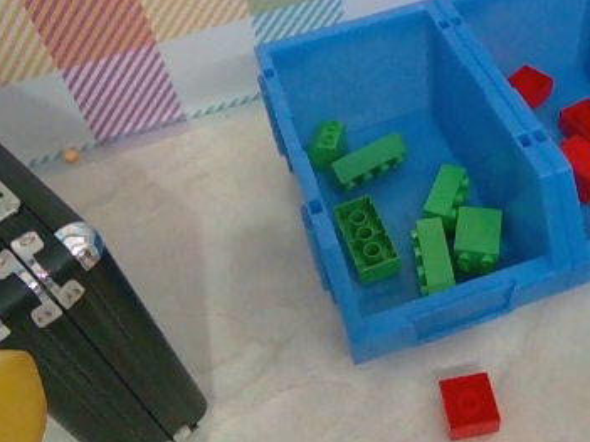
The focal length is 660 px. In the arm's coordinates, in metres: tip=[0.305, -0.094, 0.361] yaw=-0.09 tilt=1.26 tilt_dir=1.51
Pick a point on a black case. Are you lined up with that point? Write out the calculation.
Black case: pixel (17, 276)
Going straight down, the gripper lands: below the image
Offset right in the image ≈ -0.154 m
Offset up in the image ≈ 0.111 m
Image right, in the arm's axes = (cos(yaw), sin(yaw)) = (cos(-0.09), sin(-0.09)) = (0.996, -0.090)
Image up, in the arm's axes = (-sin(yaw), cos(yaw)) = (0.090, 0.996)
Move = offset right × image right + offset up × image up = -0.154 × (0.996, -0.090) + 0.111 × (0.090, 0.996) = (-0.143, 0.124) m
Target = tip + move = (0.305, -0.094) + (-0.143, 0.124) = (0.162, 0.030) m
Distance to move = √((-0.143)² + 0.124²) = 0.189 m
Lined up (within 0.02 m)? 0.189 ≥ 0.02, so no
